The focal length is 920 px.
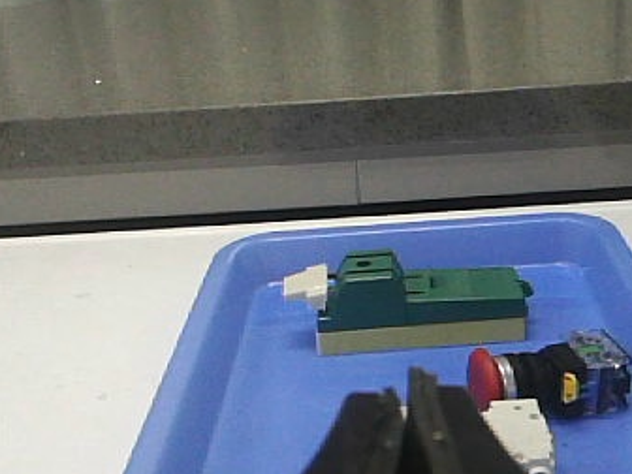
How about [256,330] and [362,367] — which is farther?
[256,330]

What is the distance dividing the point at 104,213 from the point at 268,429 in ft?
1.086

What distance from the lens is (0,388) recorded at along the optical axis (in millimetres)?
537

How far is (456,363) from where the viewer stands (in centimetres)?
50.0

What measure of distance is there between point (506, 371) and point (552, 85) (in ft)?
0.992

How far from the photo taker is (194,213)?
2.414 ft

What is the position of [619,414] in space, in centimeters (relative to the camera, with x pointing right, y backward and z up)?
(14.8, -44.0, -8.7)

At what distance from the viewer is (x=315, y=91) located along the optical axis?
711 millimetres

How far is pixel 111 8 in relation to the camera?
45.31 inches

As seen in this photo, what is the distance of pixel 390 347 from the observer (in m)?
0.519

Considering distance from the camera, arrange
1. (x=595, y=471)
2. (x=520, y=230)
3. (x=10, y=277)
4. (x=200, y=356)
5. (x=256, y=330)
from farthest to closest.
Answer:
1. (x=10, y=277)
2. (x=520, y=230)
3. (x=256, y=330)
4. (x=200, y=356)
5. (x=595, y=471)

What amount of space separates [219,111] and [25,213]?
0.584 feet

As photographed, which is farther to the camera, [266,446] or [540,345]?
[540,345]

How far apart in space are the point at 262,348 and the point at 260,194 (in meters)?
0.210

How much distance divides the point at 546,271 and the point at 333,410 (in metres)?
0.196

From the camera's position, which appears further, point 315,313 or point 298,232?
point 298,232

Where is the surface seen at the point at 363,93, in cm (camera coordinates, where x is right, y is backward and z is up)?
(3.6, -69.3, 10.8)

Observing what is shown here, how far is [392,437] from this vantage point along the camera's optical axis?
103 millimetres

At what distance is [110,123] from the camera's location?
27.64 inches

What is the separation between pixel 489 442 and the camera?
9.7cm

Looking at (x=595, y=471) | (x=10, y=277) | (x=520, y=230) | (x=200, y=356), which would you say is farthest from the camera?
(x=10, y=277)

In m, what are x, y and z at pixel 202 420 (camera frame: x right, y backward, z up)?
(-0.055, -0.460, -0.090)
